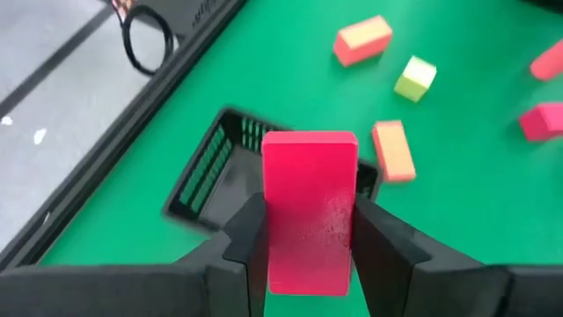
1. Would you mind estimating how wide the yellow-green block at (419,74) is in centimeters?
3.1 cm
